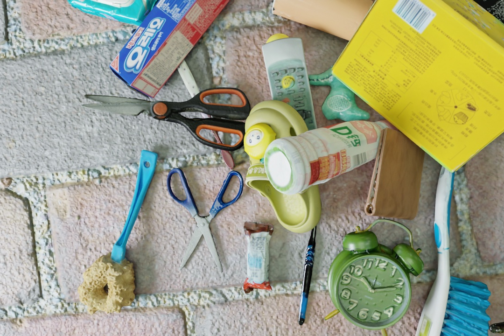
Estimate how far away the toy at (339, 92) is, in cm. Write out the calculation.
Edge pixels: (328, 68), (367, 119)
Real size across the view ≈ 9.0 cm
Size in the image = sqrt((367 - 328)^2 + (119 - 68)^2) = 64 px
Focal length ≈ 430 px
Distance = focal length * real size / size in the image = 430 * 9.0 / 64 = 60.5 cm
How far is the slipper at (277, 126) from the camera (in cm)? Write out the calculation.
Edge pixels: (267, 100), (291, 231)
Real size across the view ≈ 18.0 cm
Size in the image = sqrt((291 - 267)^2 + (231 - 100)^2) = 133 px
Distance = focal length * real size / size in the image = 430 * 18.0 / 133 = 58.2 cm
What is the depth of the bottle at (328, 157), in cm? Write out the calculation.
Edge pixels: (263, 161), (394, 128)
Real size across the view ≈ 17.2 cm
Size in the image = sqrt((394 - 263)^2 + (161 - 128)^2) = 135 px
Distance = focal length * real size / size in the image = 430 * 17.2 / 135 = 54.8 cm
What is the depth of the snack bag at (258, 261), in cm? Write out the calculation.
Edge pixels: (258, 222), (258, 288)
Real size across the view ≈ 9.5 cm
Size in the image = 288 - 222 = 66 px
Distance = focal length * real size / size in the image = 430 * 9.5 / 66 = 61.9 cm
